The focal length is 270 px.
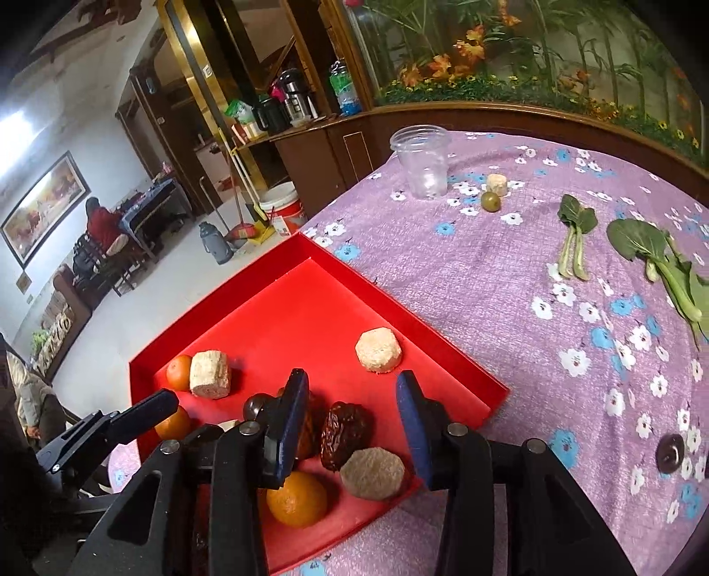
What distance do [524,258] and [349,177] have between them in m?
1.358

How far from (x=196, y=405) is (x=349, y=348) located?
146mm

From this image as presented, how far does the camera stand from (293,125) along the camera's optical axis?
1.311m

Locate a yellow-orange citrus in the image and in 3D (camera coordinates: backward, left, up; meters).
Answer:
(297, 499), at (-0.117, 0.028, -0.103)

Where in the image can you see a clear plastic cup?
[423,162]

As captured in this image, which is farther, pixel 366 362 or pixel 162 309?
pixel 162 309

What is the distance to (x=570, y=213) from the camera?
0.220 metres

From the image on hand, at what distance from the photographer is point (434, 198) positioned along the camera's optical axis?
1.053ft

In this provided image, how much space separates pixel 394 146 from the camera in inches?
11.46

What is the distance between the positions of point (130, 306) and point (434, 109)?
126.30 inches

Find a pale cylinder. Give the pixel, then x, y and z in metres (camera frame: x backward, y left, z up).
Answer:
(211, 375), at (-0.185, 0.106, -0.053)

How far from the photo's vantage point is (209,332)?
10.00 inches

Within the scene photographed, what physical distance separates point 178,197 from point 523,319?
405.1cm

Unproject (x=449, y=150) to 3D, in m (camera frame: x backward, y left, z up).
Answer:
(-0.414, -0.181, 0.283)

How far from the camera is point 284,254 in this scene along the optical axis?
26.9 centimetres

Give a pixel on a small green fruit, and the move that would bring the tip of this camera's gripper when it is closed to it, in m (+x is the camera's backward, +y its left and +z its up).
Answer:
[491, 202], offset (-0.138, -0.161, 0.156)

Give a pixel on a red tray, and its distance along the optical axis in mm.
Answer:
(275, 284), 275 mm

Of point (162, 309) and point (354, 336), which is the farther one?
point (162, 309)

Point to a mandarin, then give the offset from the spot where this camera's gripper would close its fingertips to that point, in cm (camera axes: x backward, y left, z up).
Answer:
(178, 372), offset (-6.9, 15.0, -2.2)

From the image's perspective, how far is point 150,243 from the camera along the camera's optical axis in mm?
2819

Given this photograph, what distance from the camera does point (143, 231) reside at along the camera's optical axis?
2.707 metres

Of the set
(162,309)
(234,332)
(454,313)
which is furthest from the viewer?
(162,309)

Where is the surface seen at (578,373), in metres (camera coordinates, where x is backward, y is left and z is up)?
(-0.136, -0.159, -0.047)
